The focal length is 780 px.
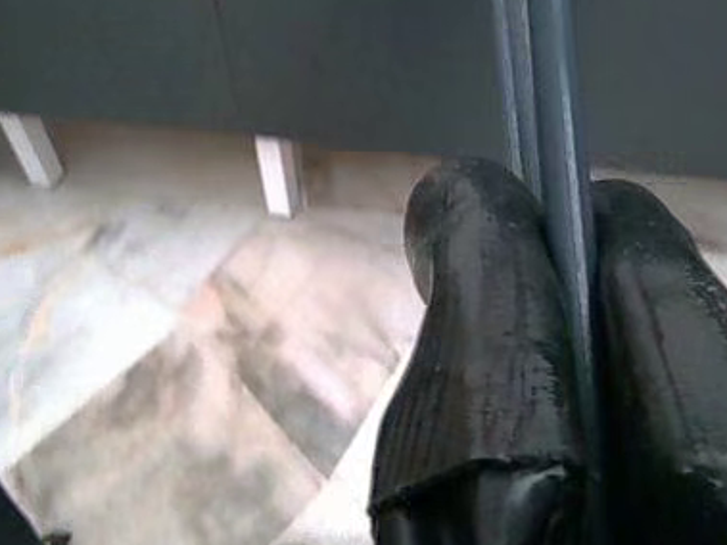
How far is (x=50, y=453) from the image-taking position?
960 mm

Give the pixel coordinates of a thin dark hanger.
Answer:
(541, 14)

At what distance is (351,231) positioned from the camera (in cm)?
116.4

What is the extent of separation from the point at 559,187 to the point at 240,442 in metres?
0.903

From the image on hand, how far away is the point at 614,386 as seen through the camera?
0.209 feet

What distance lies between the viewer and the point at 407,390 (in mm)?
64

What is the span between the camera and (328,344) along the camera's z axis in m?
1.025

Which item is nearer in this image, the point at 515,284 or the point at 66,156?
the point at 515,284

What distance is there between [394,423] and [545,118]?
1.44 inches

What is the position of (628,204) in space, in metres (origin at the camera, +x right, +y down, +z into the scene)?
(0.028, -0.007, 0.079)

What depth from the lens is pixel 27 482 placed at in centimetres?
93.8

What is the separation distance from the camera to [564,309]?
0.224 feet

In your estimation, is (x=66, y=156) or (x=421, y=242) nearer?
(x=421, y=242)

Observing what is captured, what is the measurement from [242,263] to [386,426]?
1.086 meters

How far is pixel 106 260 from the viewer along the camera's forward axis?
1.171 m

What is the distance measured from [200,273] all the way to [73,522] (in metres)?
0.372

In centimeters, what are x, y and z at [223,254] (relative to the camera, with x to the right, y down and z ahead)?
(-20.2, -2.8, 115.4)

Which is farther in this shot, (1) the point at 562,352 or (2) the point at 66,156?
(2) the point at 66,156
